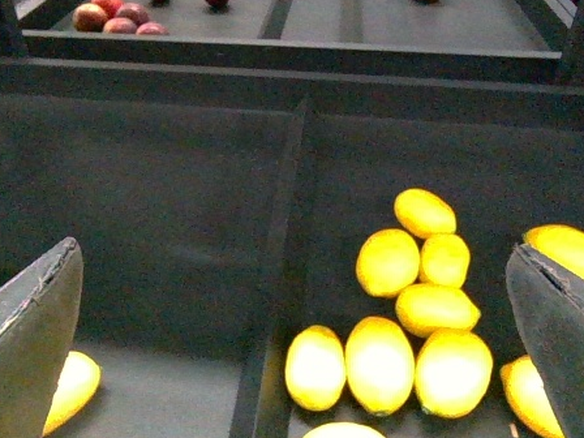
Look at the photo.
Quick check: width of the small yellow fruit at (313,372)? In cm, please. I'd say 5.6cm.
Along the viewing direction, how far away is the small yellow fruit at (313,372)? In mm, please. The camera is 479mm from the small yellow fruit at (313,372).
